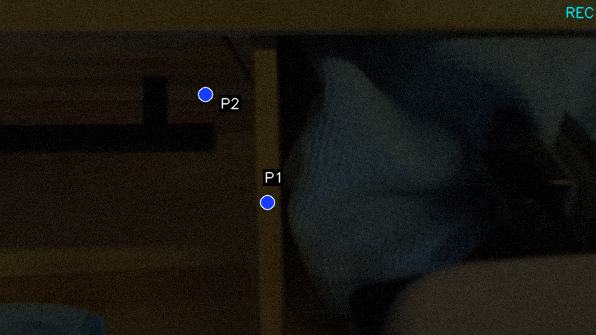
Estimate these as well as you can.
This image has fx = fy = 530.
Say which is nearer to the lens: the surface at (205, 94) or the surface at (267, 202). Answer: the surface at (267, 202)
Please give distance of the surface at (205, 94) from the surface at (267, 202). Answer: 13.7 cm
